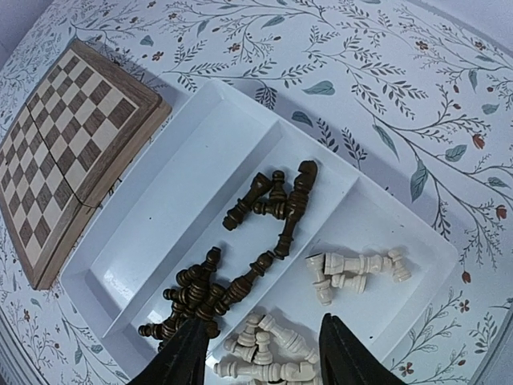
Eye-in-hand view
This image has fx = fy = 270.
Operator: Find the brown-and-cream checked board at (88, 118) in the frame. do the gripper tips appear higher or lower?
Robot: lower
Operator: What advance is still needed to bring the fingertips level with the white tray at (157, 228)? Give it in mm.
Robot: 151
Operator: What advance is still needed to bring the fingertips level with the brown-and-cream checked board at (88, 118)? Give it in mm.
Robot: 230
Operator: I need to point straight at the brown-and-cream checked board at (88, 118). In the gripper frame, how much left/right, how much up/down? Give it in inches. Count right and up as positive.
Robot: (-8.1, 1.9)
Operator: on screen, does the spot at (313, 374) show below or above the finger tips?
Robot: below
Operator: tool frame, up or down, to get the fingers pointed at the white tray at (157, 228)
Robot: down
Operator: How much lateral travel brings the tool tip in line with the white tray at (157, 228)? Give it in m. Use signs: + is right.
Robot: -0.098
